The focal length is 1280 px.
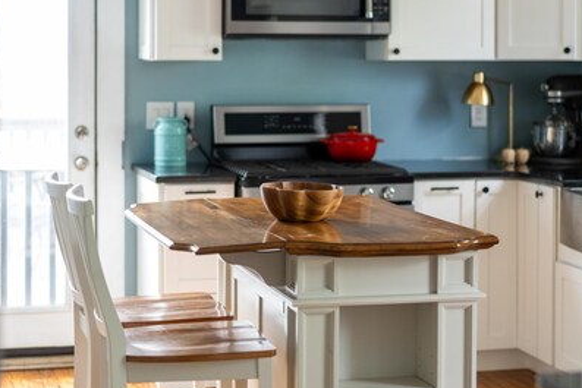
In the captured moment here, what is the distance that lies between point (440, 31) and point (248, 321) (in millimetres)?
2047

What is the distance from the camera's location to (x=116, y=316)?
3.10 m

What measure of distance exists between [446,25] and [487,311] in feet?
3.95

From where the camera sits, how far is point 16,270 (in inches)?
213

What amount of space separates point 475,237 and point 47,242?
8.68 ft

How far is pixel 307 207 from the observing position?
11.4ft

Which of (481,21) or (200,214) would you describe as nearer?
(200,214)

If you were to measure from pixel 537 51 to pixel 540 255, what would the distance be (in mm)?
872

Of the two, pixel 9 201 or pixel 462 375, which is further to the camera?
pixel 9 201

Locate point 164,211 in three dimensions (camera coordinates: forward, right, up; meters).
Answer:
(3.78, -0.37, -0.05)

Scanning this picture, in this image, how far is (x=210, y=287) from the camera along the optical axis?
498 cm

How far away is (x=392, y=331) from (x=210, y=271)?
5.40 ft

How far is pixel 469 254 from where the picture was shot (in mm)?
3277

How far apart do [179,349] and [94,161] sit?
2.43m

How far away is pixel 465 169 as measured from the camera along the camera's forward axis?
529cm

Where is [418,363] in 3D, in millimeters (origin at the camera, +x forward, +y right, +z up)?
(3442, 344, -458)

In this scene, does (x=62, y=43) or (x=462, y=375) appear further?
(x=62, y=43)

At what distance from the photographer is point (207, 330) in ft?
11.1

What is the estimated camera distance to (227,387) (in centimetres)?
372

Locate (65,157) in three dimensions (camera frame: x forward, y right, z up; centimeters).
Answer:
(544, -95, 16)

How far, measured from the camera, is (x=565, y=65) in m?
5.84
